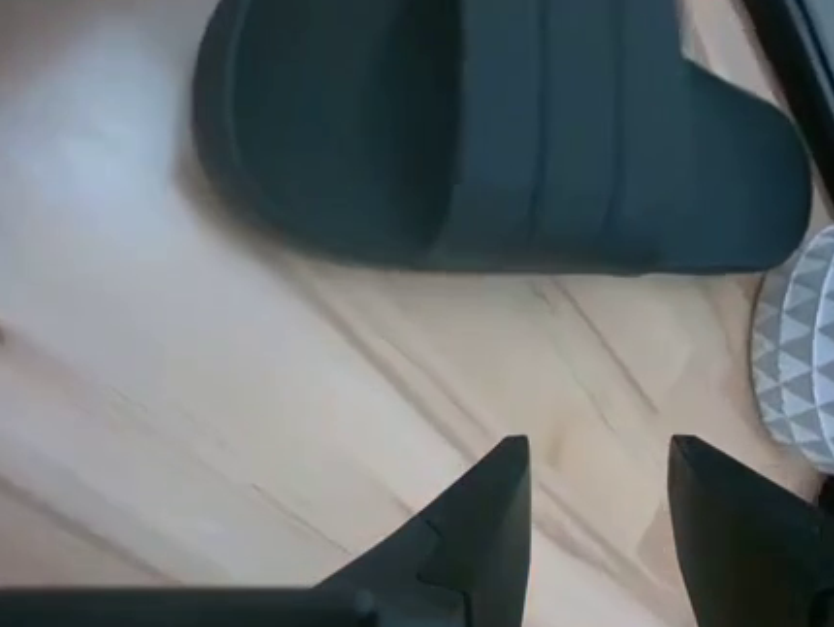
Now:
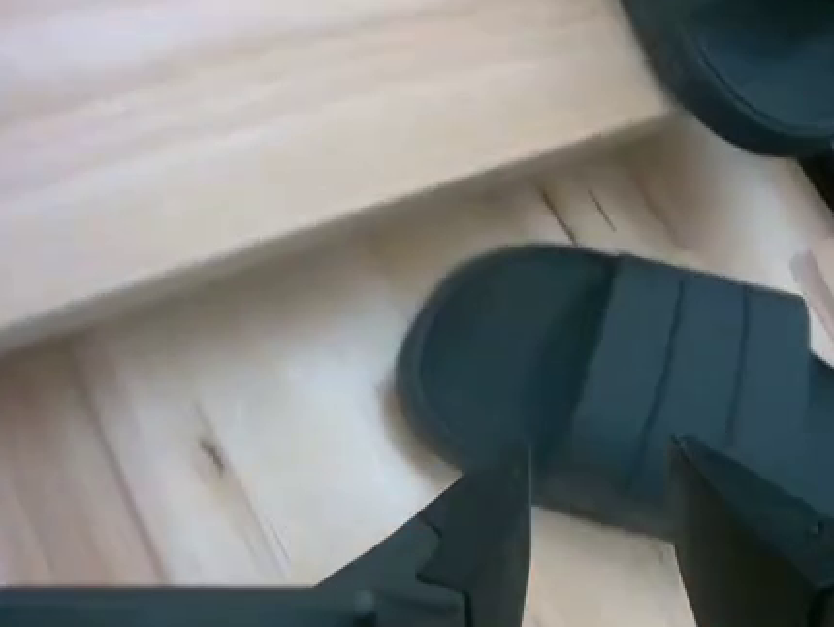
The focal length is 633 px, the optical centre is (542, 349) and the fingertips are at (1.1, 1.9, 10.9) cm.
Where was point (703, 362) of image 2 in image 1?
[584, 85]
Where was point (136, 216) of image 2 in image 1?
out of view
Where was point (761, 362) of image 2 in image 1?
[641, 74]
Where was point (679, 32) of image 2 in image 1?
out of view
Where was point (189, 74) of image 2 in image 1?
out of view
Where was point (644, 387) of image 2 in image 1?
[528, 130]
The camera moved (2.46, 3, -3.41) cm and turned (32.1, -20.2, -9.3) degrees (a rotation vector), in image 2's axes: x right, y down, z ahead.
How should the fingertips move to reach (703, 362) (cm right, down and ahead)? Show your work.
Match in image 1: (584, 85)
Lens distortion: small
Corrected for the turn = (584, 85) rotated by (-32.1, 20.2, 9.3) degrees = (833, 480)
Parallax in x = 833 − 703 = 130 px
Pixels from centre = 833 − 542 = 291 px
Depth = (focal length × move right − pixels from centre × move ahead) ÷ parallax = (633 × 2.46 − 291 × (-3.41)) ÷ 130 = (1557.18 − (-992.31)) ÷ 130 = 2549.49 ÷ 130 = 19.6 cm
Right of the camera = (x − centre x) × depth ÷ focal length = (703 − 542) × 19.6 ÷ 633 = 5.0 cm
Down from the camera = (y − centre y) × depth ÷ focal length = (362 − 349) × 19.6 ÷ 633 = 0.4 cm
Offset = (right, down, depth) − fingertips = (5.0, 0.4, 19.6) − (1.1, 1.9, 10.9) = (3.9, -1.5, 8.7) cm
Between the fingers? no
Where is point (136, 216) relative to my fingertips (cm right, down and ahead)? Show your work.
Match in image 1: out of view, so can't triangulate
Estimated depth ≈ 16.6 cm
Right of the camera ≈ -10.8 cm
Down from the camera ≈ -3.5 cm
Offset = (right, down, depth) − fingertips = (-10.8, -3.5, 16.6) − (1.1, 1.9, 10.9) = (-11.9, -5.4, 5.7) cm
Between the fingers? no
